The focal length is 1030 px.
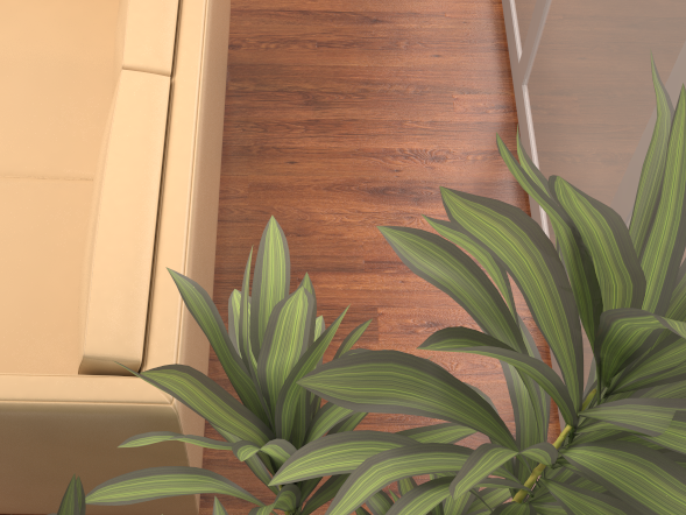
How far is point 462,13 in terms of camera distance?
3.85m

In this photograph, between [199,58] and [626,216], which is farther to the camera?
[199,58]

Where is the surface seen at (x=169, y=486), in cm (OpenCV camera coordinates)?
(-26, 34, 152)

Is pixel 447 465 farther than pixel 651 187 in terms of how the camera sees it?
Yes

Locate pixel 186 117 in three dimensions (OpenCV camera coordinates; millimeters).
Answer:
(-375, -336, 2459)

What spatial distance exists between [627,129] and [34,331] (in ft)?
4.98

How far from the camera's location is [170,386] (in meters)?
1.38

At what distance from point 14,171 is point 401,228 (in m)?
2.01

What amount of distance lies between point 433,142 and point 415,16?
60 cm

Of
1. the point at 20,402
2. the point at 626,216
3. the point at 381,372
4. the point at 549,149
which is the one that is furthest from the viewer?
the point at 549,149

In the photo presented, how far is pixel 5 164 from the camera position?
2.84m

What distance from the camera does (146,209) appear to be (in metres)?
2.27

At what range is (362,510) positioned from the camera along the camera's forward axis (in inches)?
64.8

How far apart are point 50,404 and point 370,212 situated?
4.99 feet

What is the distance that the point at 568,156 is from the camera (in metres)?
2.92

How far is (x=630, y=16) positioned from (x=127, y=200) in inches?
48.4

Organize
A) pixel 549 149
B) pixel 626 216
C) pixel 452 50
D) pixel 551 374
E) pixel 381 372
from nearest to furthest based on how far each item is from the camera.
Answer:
pixel 551 374 → pixel 381 372 → pixel 626 216 → pixel 549 149 → pixel 452 50

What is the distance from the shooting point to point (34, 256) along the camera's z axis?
8.75 feet

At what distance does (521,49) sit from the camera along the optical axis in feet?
11.7

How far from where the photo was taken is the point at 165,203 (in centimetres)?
231

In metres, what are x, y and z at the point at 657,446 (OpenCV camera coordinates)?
(0.32, 0.20, 1.07)

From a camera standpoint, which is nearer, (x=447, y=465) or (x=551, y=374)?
(x=551, y=374)

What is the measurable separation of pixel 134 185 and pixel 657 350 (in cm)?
152
